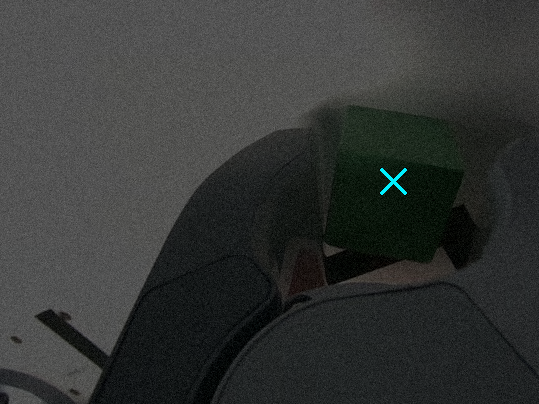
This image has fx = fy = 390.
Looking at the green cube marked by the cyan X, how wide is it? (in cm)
3.8 cm
